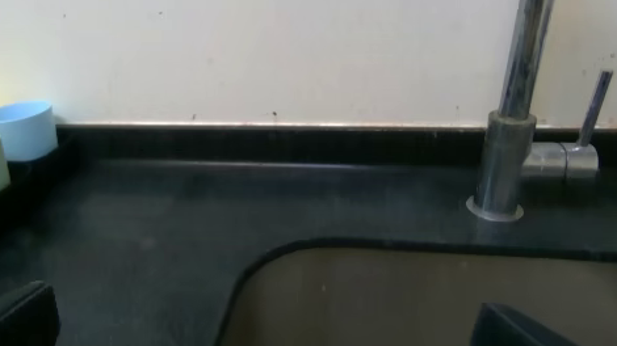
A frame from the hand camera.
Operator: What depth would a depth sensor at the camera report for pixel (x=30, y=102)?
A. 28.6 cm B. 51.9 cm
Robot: B
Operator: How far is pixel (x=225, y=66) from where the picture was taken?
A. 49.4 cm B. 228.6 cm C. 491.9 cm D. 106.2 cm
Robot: A
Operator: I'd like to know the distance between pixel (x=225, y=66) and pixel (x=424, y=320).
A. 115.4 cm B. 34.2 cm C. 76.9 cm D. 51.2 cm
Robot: B
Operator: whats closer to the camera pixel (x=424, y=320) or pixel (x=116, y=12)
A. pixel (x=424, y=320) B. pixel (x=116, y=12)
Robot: A
